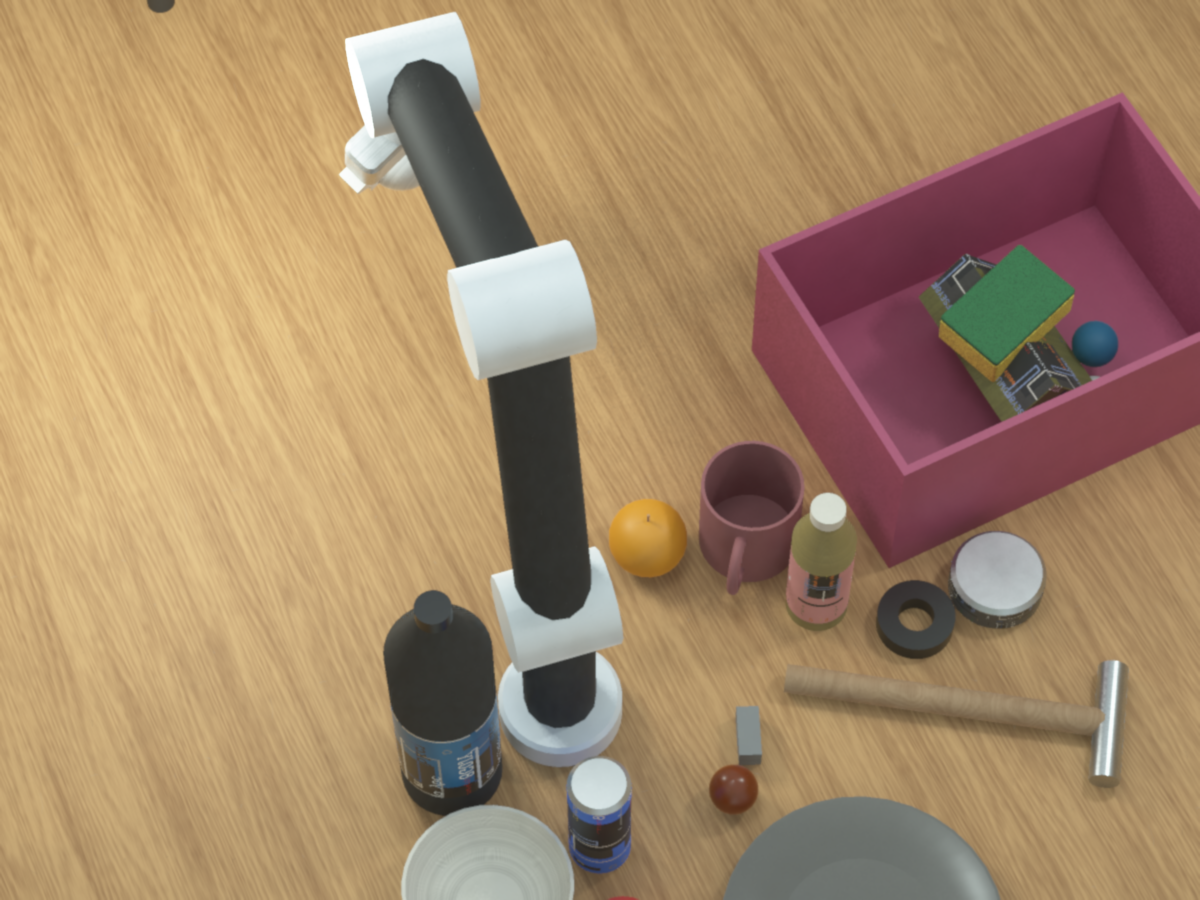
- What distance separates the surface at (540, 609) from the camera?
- 2.41 m.
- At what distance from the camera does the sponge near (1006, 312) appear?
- 2.68 m.
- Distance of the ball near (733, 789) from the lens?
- 2.55 m.
